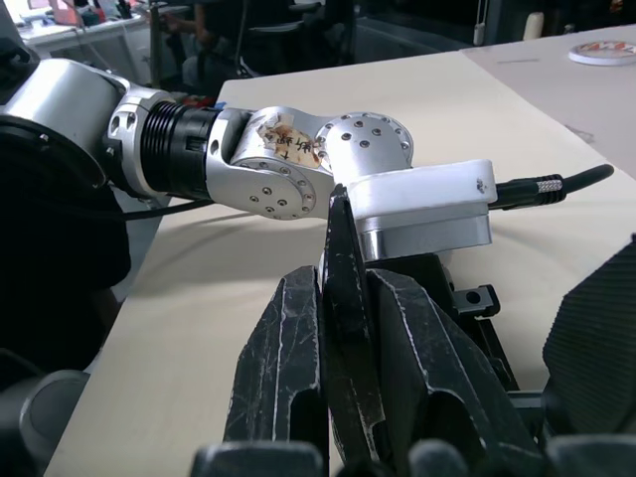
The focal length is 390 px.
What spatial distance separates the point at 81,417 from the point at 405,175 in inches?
8.07

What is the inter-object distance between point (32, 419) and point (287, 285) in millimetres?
357

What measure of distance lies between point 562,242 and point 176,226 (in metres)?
0.291

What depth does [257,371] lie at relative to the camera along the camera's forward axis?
0.062 metres

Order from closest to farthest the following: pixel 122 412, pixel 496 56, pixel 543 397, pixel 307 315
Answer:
pixel 307 315, pixel 543 397, pixel 122 412, pixel 496 56

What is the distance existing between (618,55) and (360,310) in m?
0.660

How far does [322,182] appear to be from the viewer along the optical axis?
0.742ft

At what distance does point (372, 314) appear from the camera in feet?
0.278

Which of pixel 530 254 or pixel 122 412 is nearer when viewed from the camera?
pixel 122 412

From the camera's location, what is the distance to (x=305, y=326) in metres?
0.067

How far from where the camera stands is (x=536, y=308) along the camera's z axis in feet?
0.712

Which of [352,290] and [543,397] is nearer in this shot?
[352,290]

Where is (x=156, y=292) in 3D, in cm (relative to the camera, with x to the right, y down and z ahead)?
(-11.3, 3.9, 26.8)

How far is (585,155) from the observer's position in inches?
13.53

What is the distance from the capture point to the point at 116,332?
0.244 m

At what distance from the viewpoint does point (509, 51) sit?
62.0 centimetres

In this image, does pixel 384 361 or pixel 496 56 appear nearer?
pixel 384 361

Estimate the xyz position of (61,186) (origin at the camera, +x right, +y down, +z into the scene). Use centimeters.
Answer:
(-17.0, -3.2, 25.4)

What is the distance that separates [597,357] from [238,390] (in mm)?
83

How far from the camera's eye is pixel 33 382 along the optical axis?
1.111 feet

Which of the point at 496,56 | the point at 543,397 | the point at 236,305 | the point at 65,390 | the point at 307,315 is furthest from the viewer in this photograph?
the point at 496,56

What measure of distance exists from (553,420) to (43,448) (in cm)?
36.8

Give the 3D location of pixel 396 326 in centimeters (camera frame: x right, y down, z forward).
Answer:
(1.4, 1.7, 7.2)
